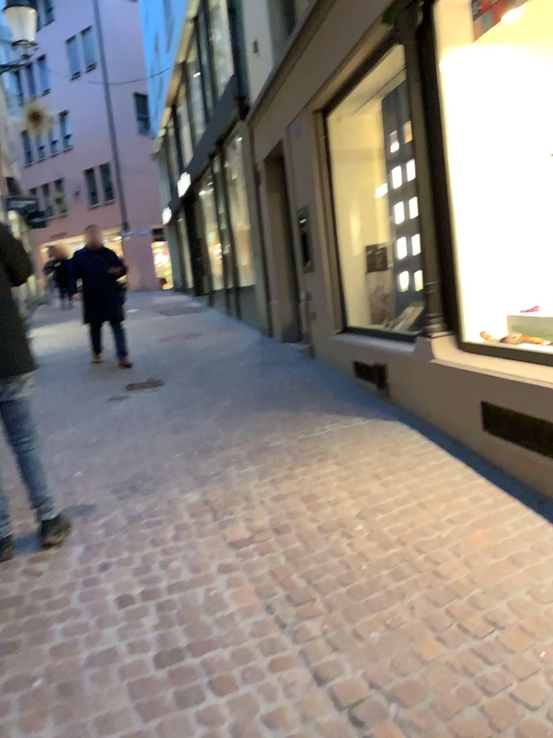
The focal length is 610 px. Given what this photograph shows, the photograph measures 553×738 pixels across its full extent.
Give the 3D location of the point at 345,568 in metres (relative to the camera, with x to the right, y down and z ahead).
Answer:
(0.28, 0.83, 2.47)

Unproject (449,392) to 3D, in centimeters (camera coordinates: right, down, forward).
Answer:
(102, 18, 358)

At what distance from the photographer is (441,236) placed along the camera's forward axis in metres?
3.71

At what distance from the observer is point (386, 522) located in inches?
110

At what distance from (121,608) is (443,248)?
2.67 meters

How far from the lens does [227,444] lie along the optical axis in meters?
4.09

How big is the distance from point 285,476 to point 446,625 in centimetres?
153

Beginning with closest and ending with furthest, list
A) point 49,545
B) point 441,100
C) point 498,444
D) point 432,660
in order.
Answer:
point 432,660 < point 49,545 < point 498,444 < point 441,100

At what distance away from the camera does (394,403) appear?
4.51 metres

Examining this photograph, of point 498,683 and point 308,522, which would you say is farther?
point 308,522

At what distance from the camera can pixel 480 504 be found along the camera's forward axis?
284 centimetres

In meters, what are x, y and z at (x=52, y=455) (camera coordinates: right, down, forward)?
(-1.52, 0.65, 4.19)

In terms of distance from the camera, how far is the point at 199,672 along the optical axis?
75.7 inches

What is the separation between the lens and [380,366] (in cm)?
477

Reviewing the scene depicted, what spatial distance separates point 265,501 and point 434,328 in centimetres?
162

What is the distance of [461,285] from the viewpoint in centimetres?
377

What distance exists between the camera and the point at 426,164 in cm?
370

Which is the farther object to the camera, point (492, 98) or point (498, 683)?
point (492, 98)

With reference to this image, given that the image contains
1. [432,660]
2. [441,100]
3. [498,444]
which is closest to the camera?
[432,660]

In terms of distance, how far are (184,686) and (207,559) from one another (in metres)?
0.79

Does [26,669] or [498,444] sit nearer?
[26,669]

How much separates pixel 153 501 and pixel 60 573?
2.53 feet

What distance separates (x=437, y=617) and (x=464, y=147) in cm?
272
